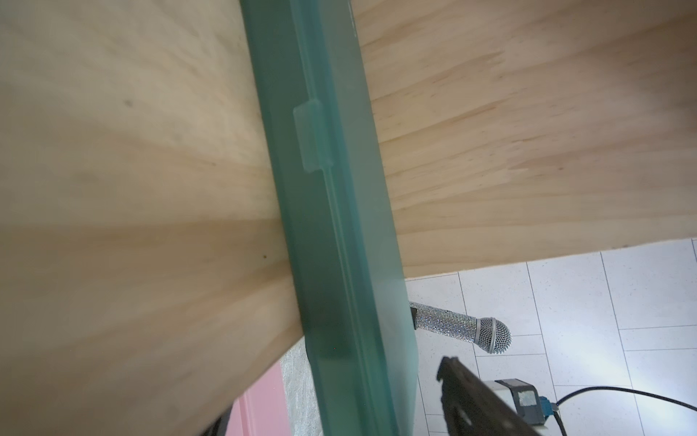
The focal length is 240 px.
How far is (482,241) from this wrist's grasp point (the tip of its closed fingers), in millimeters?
87

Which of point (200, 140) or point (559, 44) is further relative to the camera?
point (559, 44)

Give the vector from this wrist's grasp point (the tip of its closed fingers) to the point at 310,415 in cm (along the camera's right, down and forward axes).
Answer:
(-4.9, 25.7, 33.7)

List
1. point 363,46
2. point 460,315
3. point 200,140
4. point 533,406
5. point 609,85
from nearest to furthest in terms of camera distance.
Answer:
point 200,140
point 609,85
point 363,46
point 533,406
point 460,315

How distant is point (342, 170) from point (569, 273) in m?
0.627

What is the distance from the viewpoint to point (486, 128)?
0.382 feet

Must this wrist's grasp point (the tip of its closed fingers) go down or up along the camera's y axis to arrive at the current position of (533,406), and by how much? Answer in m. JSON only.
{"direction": "down", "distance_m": 0.112}

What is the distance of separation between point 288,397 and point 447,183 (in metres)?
0.400

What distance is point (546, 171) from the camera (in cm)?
10.9

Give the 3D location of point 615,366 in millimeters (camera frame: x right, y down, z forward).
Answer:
(532, 245, 467)

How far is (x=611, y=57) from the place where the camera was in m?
0.099

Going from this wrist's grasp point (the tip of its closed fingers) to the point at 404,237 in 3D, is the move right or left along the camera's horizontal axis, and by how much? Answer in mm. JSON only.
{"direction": "right", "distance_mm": 36}

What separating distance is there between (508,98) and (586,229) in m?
0.064

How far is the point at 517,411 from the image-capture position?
23.9 cm

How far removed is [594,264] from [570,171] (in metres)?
0.544

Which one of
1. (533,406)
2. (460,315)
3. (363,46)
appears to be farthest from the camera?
(460,315)

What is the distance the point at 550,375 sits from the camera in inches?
19.74

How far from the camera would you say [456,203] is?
0.123 m

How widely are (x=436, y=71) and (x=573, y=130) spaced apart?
6.5 cm

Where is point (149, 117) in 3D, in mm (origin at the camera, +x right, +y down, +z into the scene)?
(-33, -18, 43)

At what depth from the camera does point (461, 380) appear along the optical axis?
75 millimetres

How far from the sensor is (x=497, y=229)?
117 mm

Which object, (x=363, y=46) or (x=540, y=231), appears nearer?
(x=540, y=231)

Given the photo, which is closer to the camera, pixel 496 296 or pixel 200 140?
pixel 200 140

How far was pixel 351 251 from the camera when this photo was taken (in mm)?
71

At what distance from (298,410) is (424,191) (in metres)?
0.422

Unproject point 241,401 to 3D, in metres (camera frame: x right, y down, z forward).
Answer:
(-0.121, 0.200, 0.303)
